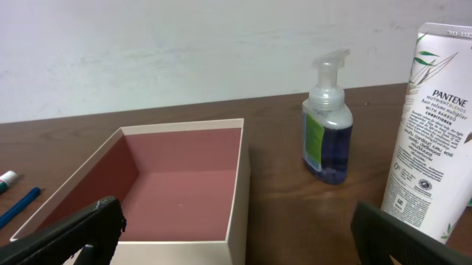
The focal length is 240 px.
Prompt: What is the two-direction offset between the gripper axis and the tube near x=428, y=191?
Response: right 15cm / down 4cm

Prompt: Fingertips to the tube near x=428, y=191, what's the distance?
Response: 17cm

